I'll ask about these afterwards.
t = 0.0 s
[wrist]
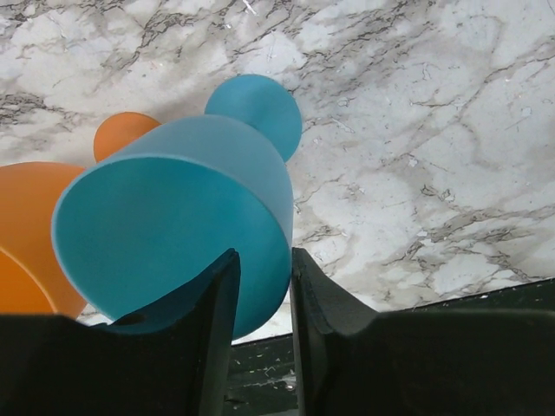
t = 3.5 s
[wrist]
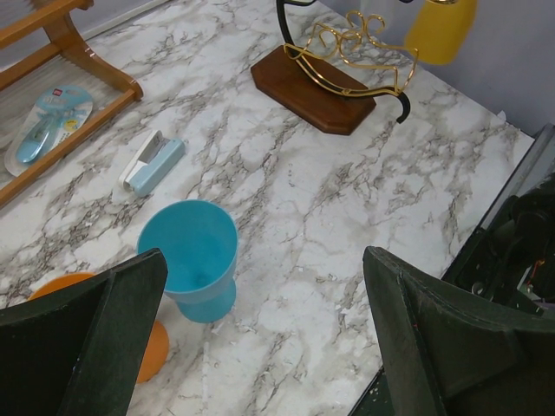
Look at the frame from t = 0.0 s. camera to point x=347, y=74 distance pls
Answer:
Approx. 235 millimeters
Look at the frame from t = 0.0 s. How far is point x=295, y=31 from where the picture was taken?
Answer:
Approx. 225 millimeters
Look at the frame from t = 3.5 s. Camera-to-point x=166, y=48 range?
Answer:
Approx. 616 millimeters
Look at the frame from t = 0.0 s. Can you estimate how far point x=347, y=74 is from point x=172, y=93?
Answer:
Approx. 128 millimeters
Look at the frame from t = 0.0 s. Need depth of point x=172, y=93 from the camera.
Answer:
Approx. 251 millimeters
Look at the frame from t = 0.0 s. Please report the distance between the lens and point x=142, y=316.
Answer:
Approx. 75 millimeters
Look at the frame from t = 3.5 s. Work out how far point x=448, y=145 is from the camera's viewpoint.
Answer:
Approx. 583 millimeters
